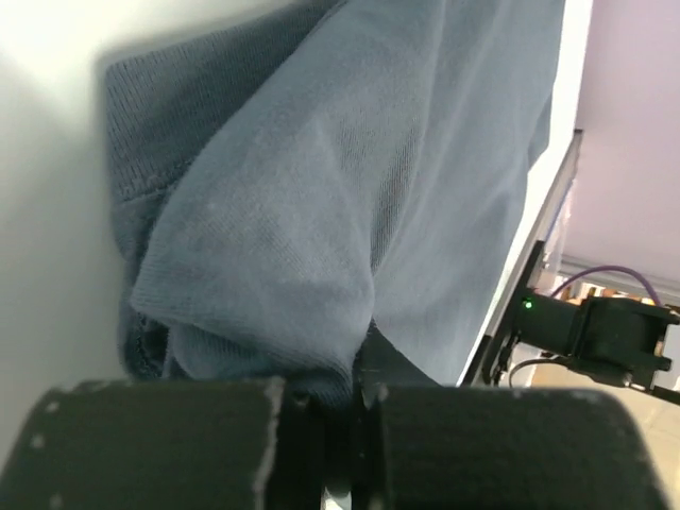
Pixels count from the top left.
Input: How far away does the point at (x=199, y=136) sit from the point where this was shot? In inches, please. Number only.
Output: 3.9
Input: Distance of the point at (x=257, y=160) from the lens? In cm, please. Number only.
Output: 8.8
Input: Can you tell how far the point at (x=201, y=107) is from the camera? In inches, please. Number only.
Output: 3.9
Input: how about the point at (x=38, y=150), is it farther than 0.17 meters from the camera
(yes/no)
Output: no
